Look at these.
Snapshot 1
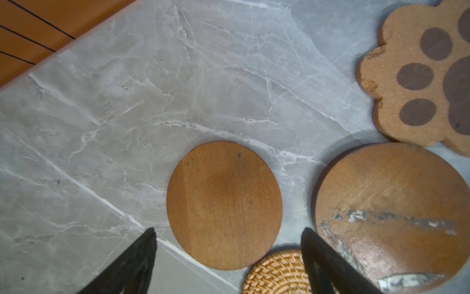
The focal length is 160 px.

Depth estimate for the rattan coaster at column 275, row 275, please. The rattan coaster at column 275, row 275 sits about 14.8 cm away.
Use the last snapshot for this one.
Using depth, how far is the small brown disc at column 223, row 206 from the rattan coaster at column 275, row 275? Around 7.3 cm.
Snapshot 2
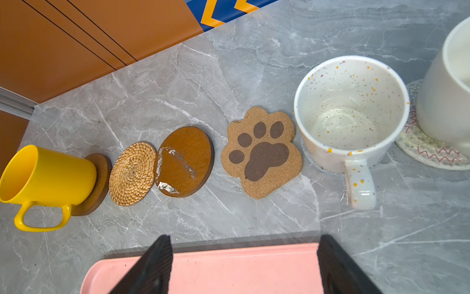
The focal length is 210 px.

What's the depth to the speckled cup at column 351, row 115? The depth is 24.5 cm.
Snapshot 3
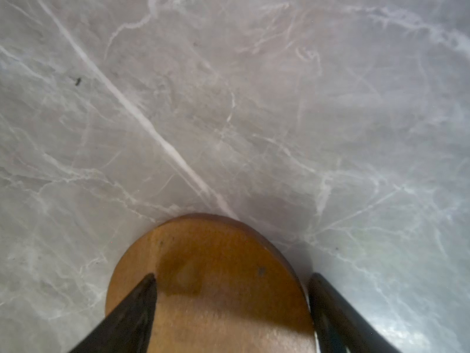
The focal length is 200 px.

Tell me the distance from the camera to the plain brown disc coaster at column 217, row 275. About 8.9 cm from the camera.
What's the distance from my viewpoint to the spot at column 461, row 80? Around 8.1 cm.
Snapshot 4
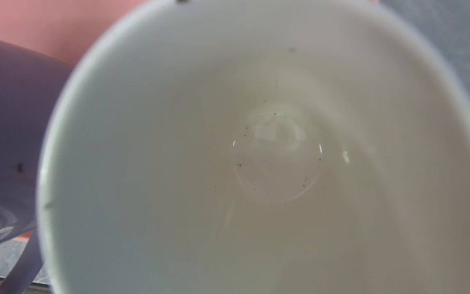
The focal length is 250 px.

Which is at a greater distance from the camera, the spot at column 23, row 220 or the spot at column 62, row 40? It would be the spot at column 62, row 40.
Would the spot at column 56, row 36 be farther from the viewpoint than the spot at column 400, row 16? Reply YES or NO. YES
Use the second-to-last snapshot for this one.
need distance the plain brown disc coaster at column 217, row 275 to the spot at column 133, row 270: roughly 4.3 cm
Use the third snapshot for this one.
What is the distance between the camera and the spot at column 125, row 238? The depth is 11.3 cm.
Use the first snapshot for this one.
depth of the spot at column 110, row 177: About 18.5 cm.
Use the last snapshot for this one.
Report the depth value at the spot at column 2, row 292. It's 13.1 cm away.
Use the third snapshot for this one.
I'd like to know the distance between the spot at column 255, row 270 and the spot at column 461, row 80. Straight line: 11.2 cm.
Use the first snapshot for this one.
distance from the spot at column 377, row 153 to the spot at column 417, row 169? Close to 2.8 cm.
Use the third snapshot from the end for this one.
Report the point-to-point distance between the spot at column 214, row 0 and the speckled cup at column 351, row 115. My estimate is 35.0 cm.
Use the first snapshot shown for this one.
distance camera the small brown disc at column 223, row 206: Estimated at 15.2 cm.
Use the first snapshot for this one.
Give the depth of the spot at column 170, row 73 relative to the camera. It's about 17.3 cm away.
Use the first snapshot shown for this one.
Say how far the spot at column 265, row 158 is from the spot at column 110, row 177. Around 17.2 cm, point to point.
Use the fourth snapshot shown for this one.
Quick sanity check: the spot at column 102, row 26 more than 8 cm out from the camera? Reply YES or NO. YES
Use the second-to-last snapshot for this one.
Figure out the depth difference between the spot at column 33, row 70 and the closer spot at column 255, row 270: I'd say 2.9 cm.
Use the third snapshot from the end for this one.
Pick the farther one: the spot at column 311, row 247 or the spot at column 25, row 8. The spot at column 25, row 8, I'd say.
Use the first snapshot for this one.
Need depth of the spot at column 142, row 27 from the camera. I'd say 18.0 cm.
